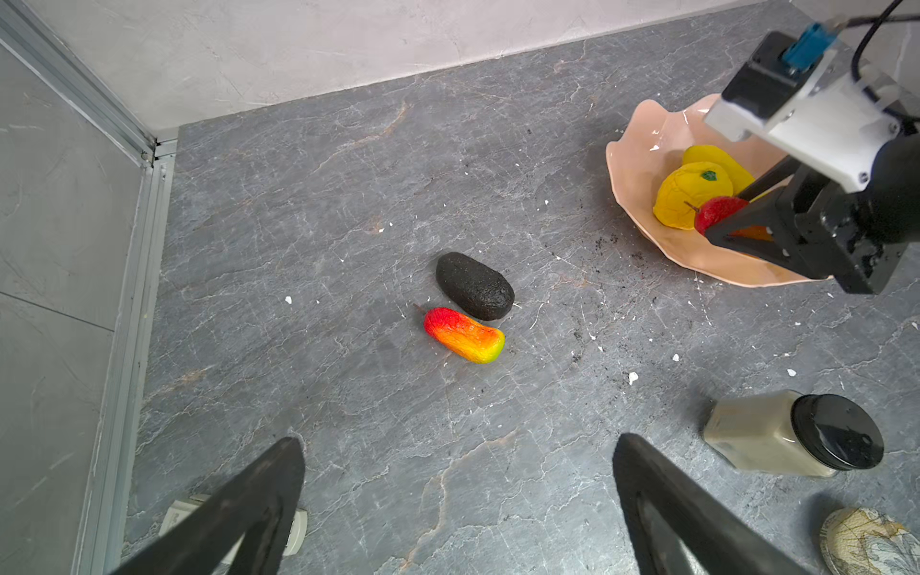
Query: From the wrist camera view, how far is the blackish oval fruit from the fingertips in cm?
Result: It's 23.3cm.
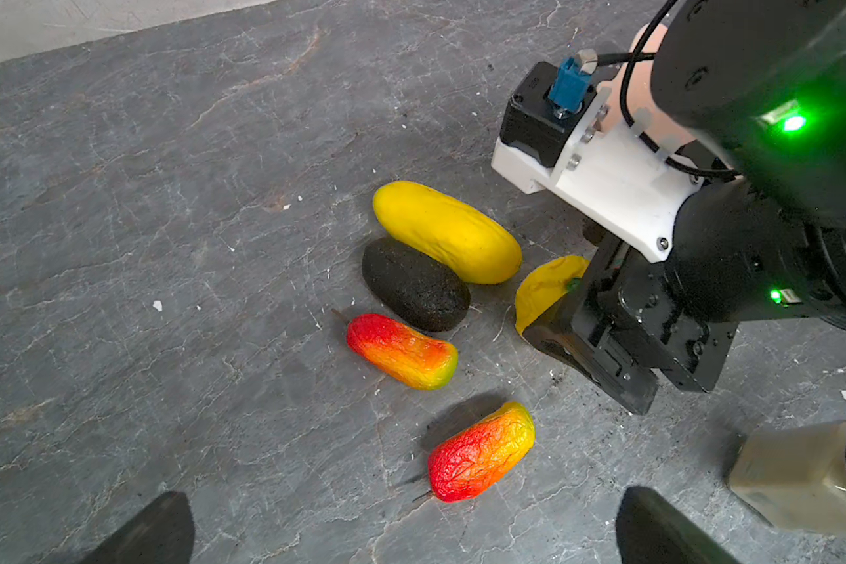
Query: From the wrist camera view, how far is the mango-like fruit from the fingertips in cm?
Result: It's 20.1cm.
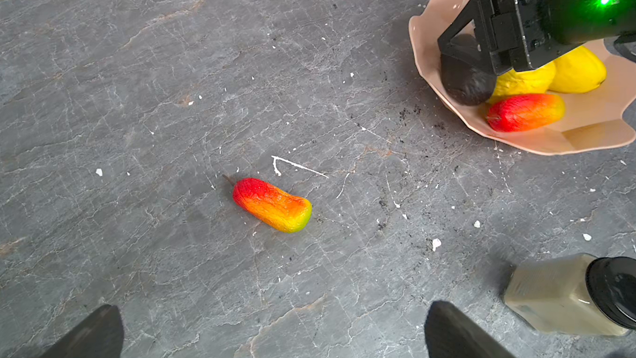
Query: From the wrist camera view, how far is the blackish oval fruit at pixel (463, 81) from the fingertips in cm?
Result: It's 36.2cm.
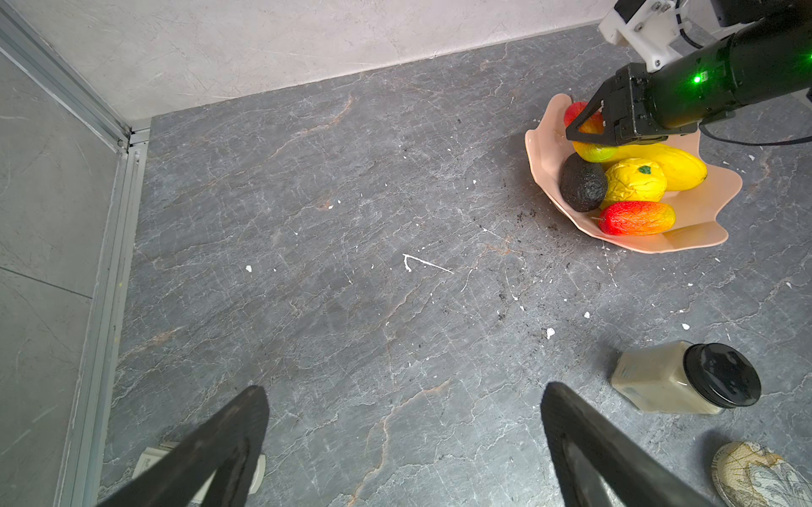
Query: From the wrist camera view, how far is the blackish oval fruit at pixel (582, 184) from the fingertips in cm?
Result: It's 37.4cm.
